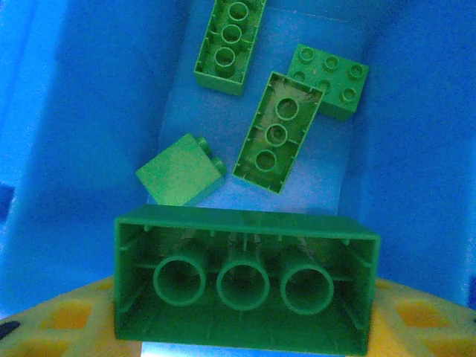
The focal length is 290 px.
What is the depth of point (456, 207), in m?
0.092
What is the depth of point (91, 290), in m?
0.077
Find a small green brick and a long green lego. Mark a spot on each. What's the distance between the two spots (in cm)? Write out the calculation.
Small green brick: pixel (338, 76), depth ≈ 18.3 cm
Long green lego: pixel (228, 42), depth ≈ 18.0 cm
Gap across the image ≈ 7.2 cm
Depth gap = 18.3 - 18.0 = 0.3 cm
Distance = √(gap across the image² + depth gap²) = √(7.2² + 0.3²) = 7.2 cm
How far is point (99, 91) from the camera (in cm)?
11.6
